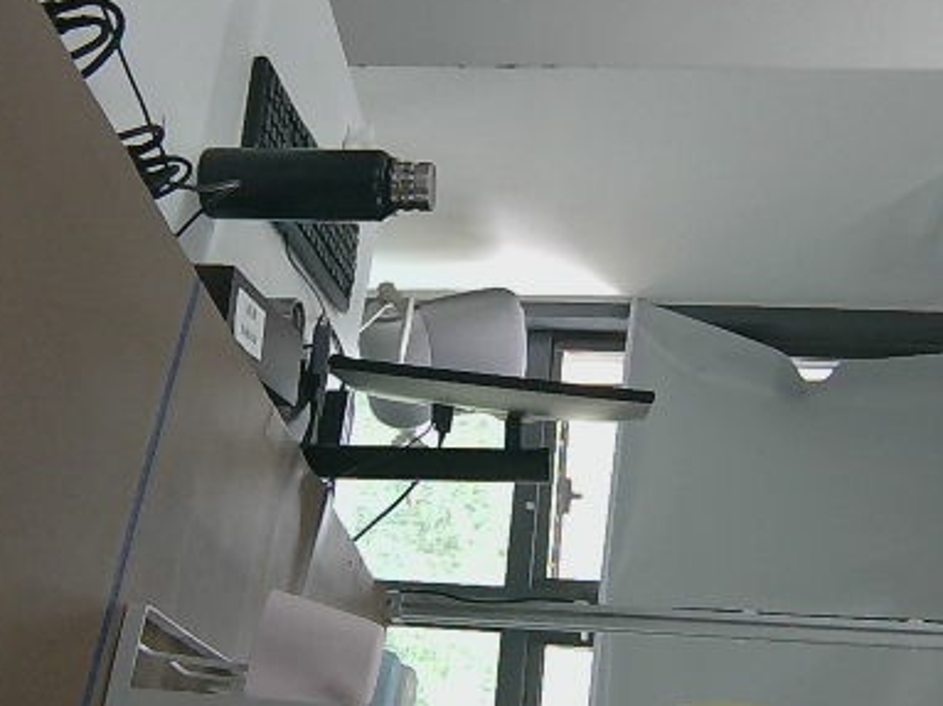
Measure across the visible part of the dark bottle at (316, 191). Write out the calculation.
True size ≈ 6.8 cm
Endpoints: (316, 148), (316, 220)
Apparent size = 220 - 148 = 72 px
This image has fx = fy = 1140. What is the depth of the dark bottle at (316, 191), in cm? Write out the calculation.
Depth = focal length * true size / apparent size = 1140 * 6.8 / 72 = 107.7 cm
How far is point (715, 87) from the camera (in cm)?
237.9
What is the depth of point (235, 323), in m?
1.040
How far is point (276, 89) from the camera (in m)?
1.293
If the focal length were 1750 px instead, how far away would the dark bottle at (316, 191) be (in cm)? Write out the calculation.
Depth = focal length * true size / apparent size = 1750 * 6.8 / 72 = 165.3 cm
